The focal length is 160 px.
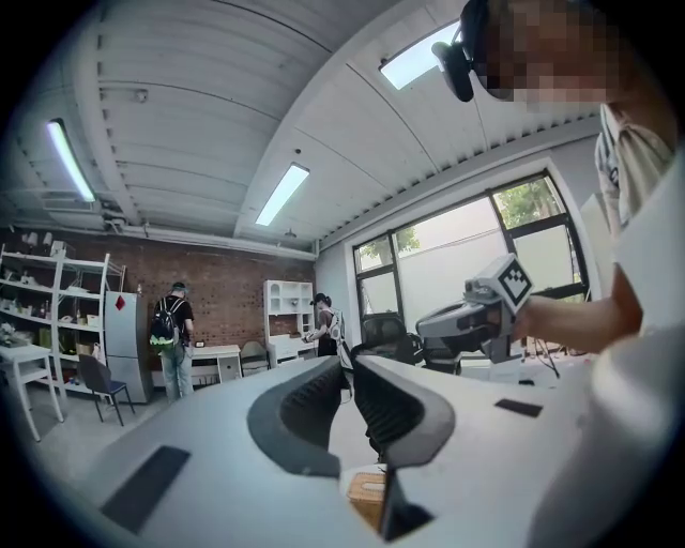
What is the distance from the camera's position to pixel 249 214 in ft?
7.78

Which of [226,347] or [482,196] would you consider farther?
[226,347]

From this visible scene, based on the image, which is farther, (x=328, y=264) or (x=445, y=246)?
(x=328, y=264)

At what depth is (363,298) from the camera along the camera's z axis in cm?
321.9

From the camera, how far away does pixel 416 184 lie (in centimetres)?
205.9

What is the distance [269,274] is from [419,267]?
2.85 metres

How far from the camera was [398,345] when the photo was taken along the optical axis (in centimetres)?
103.3

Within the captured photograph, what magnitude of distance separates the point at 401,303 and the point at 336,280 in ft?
4.63

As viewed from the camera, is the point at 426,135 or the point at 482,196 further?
the point at 482,196

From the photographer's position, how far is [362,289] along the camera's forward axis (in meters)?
3.25

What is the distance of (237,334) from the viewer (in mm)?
2503

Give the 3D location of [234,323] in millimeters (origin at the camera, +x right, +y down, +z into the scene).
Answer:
(-1974, 881, 2523)

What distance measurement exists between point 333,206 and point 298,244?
5.263ft

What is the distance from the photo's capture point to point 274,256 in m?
3.32

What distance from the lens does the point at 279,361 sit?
7.669 ft

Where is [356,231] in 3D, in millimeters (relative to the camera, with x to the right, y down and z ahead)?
(234, -825, 3013)

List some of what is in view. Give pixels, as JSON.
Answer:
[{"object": "box", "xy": [368, 496]}]

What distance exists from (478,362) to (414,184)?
253.5 centimetres
